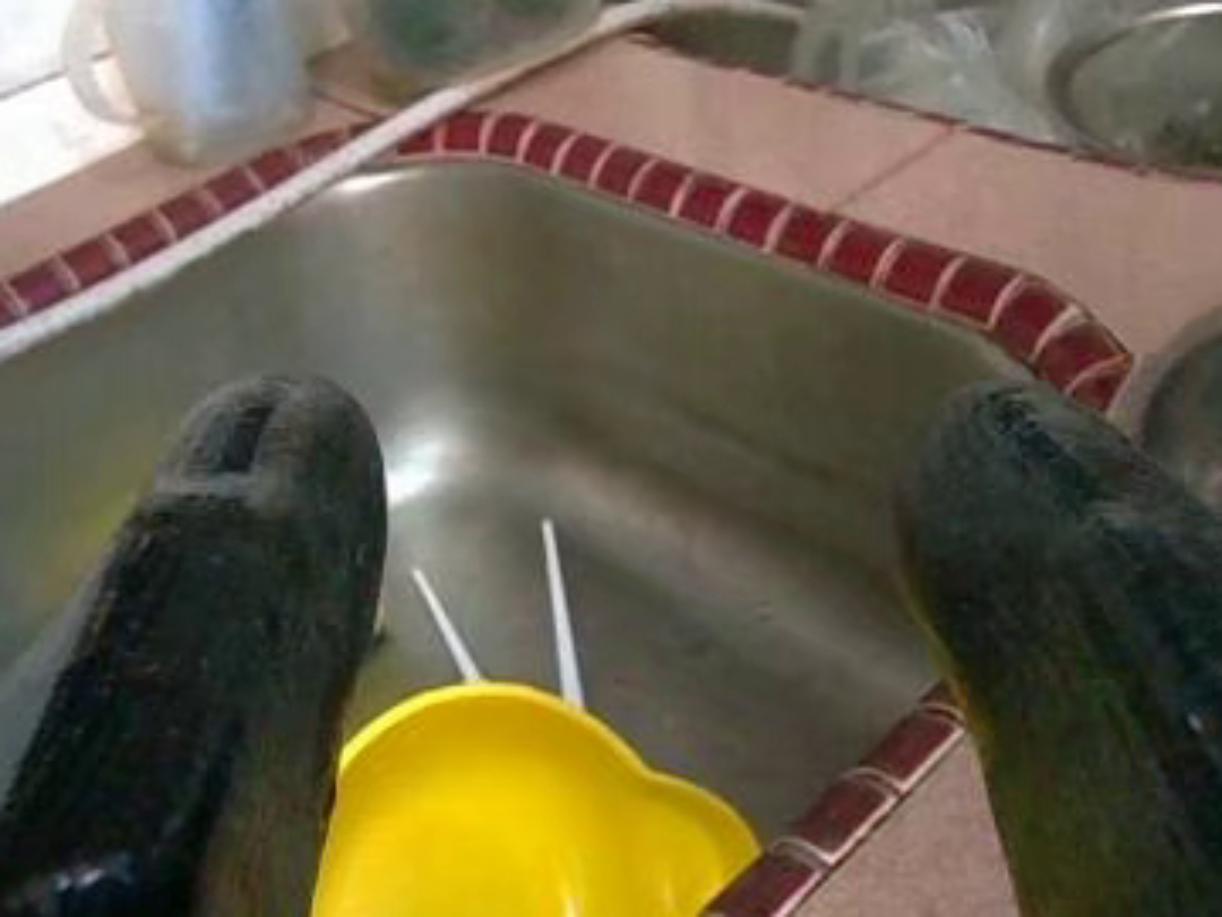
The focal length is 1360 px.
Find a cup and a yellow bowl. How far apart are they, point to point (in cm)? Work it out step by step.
Cup: pixel (188, 22), depth ≈ 48.0 cm
Yellow bowl: pixel (514, 864), depth ≈ 36.9 cm
Offset across the image ≈ 28.2 cm
Depth offset = 48.0 - 36.9 = 11.1 cm
Distance = sqrt(offset across the image^2 + depth offset^2) = sqrt(28.2^2 + 11.1^2) = 30.3 cm
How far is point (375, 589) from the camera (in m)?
0.103
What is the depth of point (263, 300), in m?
0.494
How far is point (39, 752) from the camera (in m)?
0.060
